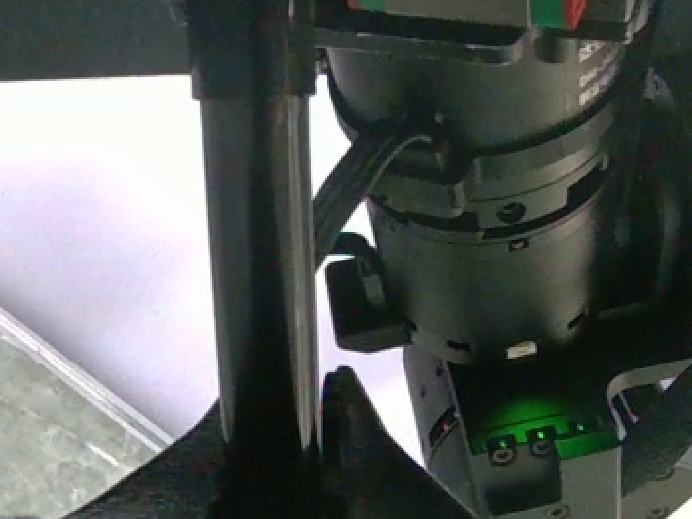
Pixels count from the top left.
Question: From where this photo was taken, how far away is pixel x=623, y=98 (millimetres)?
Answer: 170

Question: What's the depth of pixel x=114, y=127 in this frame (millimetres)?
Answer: 705

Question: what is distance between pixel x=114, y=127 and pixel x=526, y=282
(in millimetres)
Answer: 582

